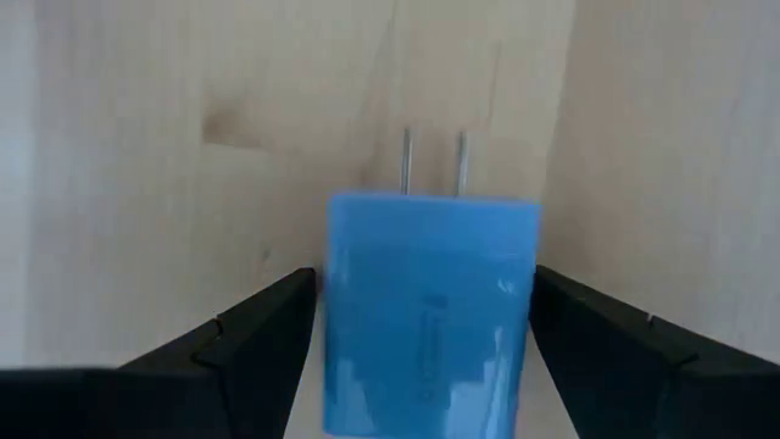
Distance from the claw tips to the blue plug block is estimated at 19 millimetres.
